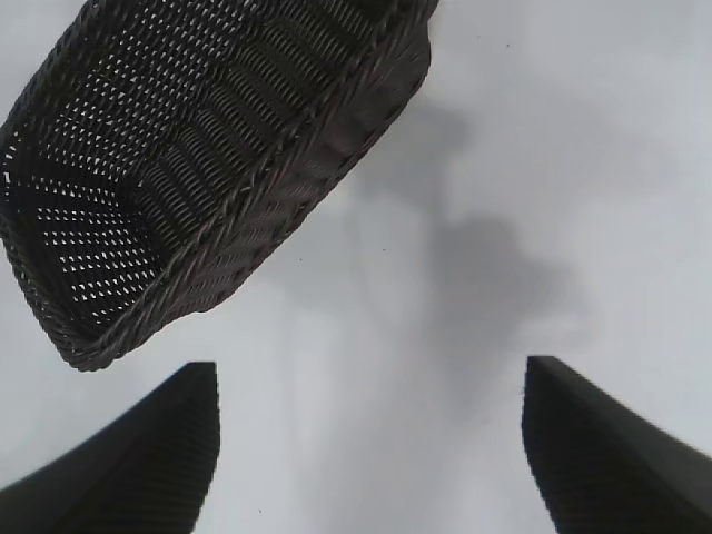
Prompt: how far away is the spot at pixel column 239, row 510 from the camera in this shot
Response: 0.327m

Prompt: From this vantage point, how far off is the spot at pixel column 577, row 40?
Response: 0.311m

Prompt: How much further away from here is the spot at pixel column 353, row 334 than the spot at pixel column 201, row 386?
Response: 0.215m

